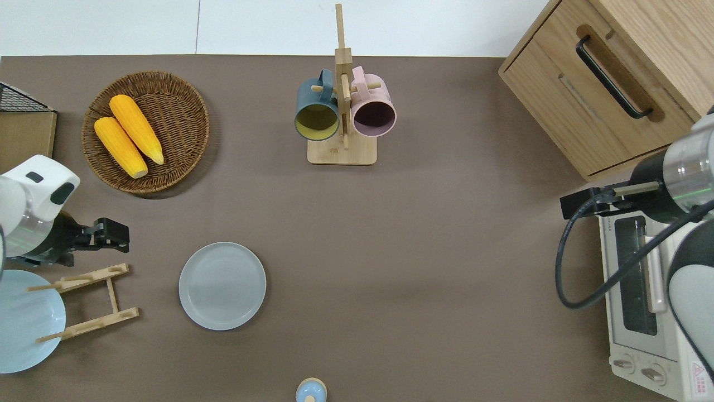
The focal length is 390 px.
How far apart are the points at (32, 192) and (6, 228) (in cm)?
5.3
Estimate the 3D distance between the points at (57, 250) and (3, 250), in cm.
6.9
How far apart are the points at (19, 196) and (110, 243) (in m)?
0.172
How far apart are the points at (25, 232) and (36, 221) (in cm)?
1.7
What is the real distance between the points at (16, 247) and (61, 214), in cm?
7.3
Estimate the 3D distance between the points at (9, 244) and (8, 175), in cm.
8.9
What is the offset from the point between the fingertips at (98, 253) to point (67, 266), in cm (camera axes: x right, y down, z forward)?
-3.9, 1.8, -1.7
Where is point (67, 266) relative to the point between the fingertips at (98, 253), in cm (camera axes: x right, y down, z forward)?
-4.0, 1.8, -1.7
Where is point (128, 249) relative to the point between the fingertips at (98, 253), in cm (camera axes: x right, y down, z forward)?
4.9, -0.6, 0.1
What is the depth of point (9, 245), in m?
0.450
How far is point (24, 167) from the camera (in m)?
0.483
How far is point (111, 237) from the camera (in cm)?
57.5
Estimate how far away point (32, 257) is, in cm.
50.4
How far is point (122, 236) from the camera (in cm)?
59.5
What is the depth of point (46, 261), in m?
0.578
